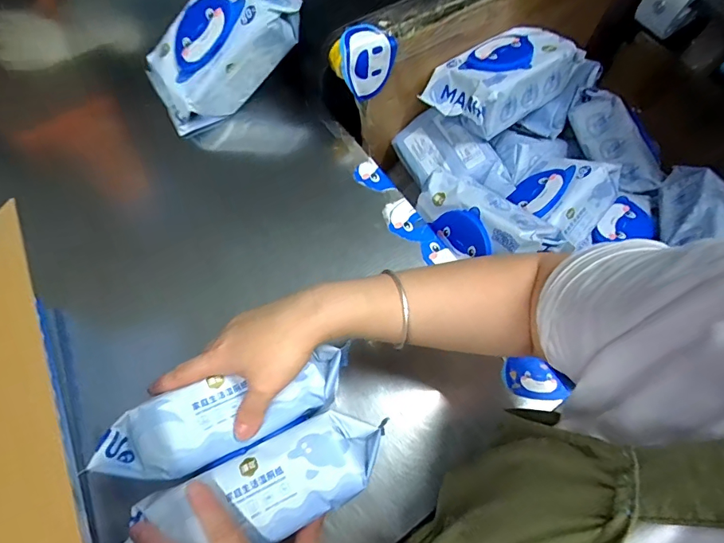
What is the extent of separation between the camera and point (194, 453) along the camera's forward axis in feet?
1.116

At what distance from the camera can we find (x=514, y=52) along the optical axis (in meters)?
0.635

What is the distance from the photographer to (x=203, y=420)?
13.65 inches

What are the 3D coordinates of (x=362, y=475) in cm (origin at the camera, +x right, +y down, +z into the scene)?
(0.0, 15.7, 34.1)

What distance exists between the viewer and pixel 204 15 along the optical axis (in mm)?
538

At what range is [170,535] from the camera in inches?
12.46

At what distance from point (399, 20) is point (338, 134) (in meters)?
0.158

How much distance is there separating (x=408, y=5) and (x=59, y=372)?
0.592 meters

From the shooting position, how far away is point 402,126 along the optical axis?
28.01 inches

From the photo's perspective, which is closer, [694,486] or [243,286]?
[694,486]

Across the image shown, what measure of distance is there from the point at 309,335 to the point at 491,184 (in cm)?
40.2

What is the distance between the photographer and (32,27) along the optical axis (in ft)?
2.778

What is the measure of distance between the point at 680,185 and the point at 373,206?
18.26 inches

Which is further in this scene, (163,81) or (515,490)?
(163,81)

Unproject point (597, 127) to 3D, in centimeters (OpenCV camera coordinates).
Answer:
(37.7, -23.0, 71.0)

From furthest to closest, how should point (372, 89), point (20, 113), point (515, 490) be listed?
point (20, 113) → point (372, 89) → point (515, 490)

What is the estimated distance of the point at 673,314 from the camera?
0.679ft

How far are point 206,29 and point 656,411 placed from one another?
58.5 centimetres

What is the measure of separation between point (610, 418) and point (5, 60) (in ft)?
3.562

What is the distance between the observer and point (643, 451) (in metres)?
0.184

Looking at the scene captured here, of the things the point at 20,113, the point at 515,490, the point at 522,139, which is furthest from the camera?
the point at 20,113

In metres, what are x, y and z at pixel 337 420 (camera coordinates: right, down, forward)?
(-0.020, 0.120, 0.358)

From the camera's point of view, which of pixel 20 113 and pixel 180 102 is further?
pixel 20 113
